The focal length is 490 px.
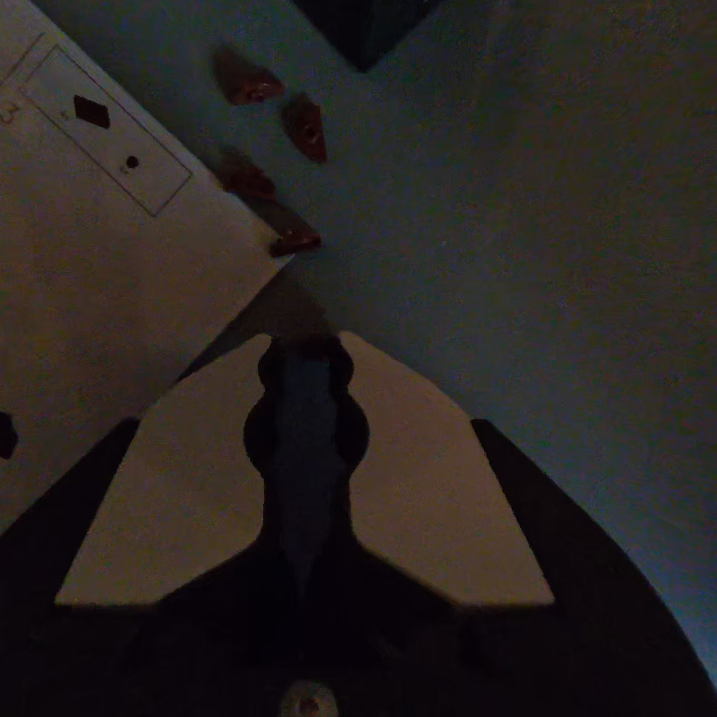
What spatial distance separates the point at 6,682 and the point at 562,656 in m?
0.064

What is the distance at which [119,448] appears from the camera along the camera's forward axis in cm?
8.2

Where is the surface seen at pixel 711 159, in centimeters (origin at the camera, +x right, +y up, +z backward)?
(10.1, 5.8, -15.6)

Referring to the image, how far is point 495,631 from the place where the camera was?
6.1 cm

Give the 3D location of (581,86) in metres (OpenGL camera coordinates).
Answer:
(0.063, 0.079, -0.152)

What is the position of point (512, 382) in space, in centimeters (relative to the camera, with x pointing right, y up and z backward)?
(4.5, -0.8, -15.1)

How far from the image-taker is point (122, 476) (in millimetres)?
77

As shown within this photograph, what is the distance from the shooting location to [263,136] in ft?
0.473

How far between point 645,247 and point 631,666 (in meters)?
0.128

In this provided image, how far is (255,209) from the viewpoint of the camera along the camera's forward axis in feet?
0.473

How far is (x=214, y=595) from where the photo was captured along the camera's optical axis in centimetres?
6.4

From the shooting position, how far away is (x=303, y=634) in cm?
14.5

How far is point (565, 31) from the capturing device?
0.498 ft

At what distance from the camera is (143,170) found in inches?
5.53
